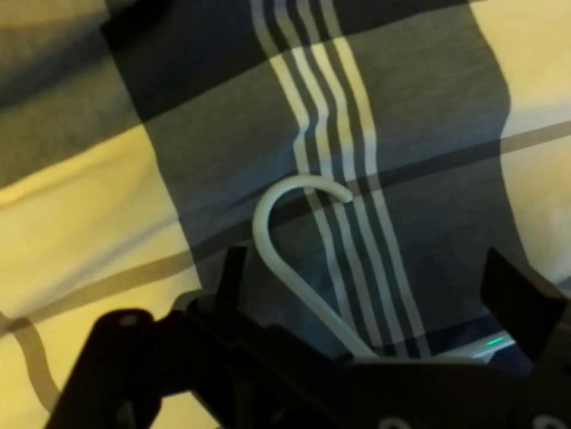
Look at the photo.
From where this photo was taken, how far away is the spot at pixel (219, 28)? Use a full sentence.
The distance from the camera to the spot at pixel (219, 28) is 17.3cm.

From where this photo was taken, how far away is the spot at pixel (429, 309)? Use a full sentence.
The distance from the camera to the spot at pixel (429, 309) is 21.7cm.

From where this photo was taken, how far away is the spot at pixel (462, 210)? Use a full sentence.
The distance from the camera to the spot at pixel (462, 210) is 21.5cm.

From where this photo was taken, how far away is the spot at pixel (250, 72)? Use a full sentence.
The distance from the camera to the spot at pixel (250, 72) is 18.4cm.

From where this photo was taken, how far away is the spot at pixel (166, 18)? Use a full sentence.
The distance from the camera to the spot at pixel (166, 18) is 15.9cm.

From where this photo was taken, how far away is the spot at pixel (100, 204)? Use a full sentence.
The distance from the camera to the spot at pixel (100, 204) is 16.8cm.

